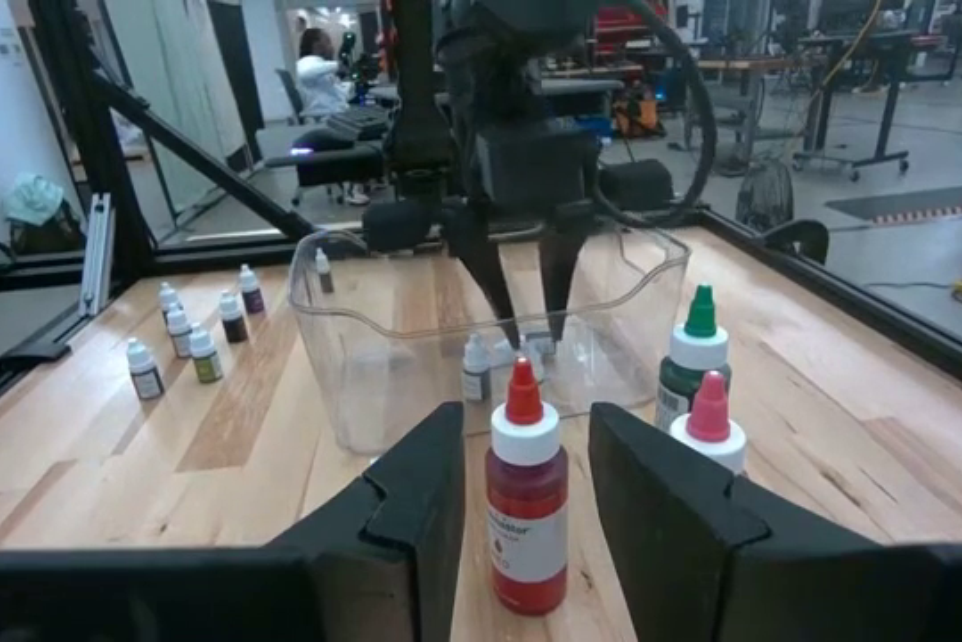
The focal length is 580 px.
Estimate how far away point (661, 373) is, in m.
0.308
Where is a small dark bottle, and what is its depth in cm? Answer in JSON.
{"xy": [234, 323], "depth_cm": 52.8}
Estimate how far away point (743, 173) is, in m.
3.031
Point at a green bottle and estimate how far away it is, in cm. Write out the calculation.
Location: (697, 346)
Opposite edges: (669, 356), (725, 362)
Size in pixels = sqrt((725 - 669)^2 + (362 - 356)^2) = 56 px
Physical size: about 2.7 cm
Distance = focal length * physical size / size in pixels = 580 * 2.7 / 56 = 28.0 cm
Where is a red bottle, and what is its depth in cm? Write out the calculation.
Location: (528, 460)
Opposite edges: (487, 486), (567, 486)
Size in pixels = 567 - 487 = 80 px
Physical size: about 3.2 cm
Distance = focal length * physical size / size in pixels = 580 * 3.2 / 80 = 23.2 cm
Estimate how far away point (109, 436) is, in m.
0.407
